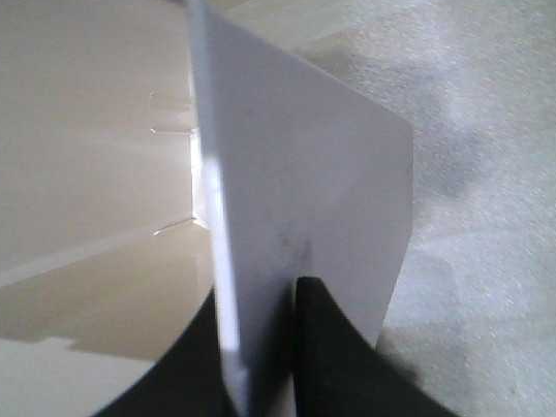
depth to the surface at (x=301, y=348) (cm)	10
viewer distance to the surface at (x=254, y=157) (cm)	9
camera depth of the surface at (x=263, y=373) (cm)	9
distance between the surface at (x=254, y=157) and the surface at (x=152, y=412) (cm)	5
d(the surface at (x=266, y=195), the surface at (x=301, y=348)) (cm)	3
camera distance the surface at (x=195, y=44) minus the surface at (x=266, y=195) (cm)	-2
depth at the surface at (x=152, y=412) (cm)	7
